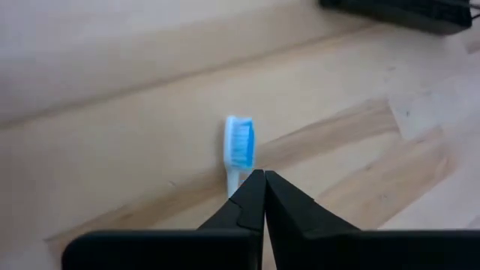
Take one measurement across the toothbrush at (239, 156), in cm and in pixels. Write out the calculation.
Real size ≈ 1.8 cm
Edges: (223, 156), (254, 156)
Size in the image = 254 - 223 = 31 px
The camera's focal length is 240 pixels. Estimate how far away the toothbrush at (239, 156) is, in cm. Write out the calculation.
Depth = focal length · real size / size in the image = 240 · 1.8 / 31 = 13.9 cm
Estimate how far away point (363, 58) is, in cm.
18.8
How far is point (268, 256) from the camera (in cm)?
14.1
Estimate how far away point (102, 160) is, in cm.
12.0
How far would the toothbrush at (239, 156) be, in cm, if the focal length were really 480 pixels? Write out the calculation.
Depth = focal length · real size / size in the image = 480 · 1.8 / 31 = 27.9 cm
